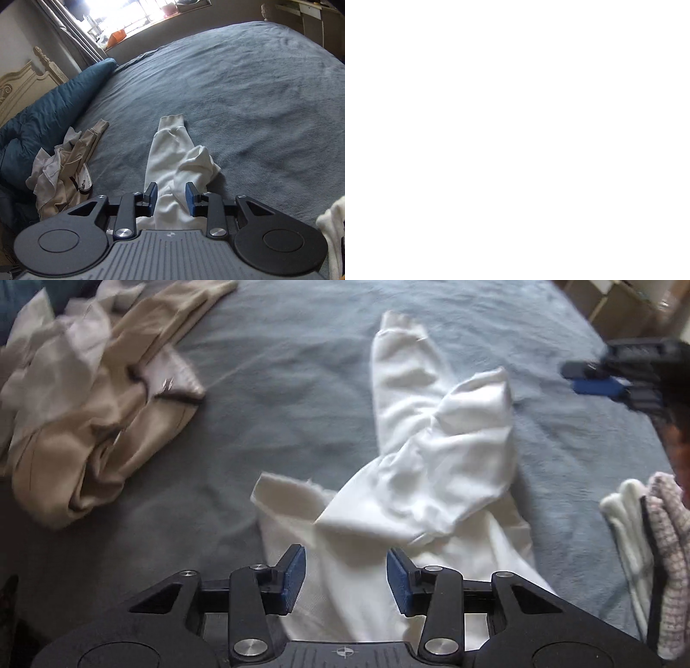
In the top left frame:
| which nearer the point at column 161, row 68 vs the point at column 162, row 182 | The point at column 162, row 182 |
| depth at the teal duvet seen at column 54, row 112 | 77.0 cm |
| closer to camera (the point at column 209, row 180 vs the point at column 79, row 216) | The point at column 79, row 216 |
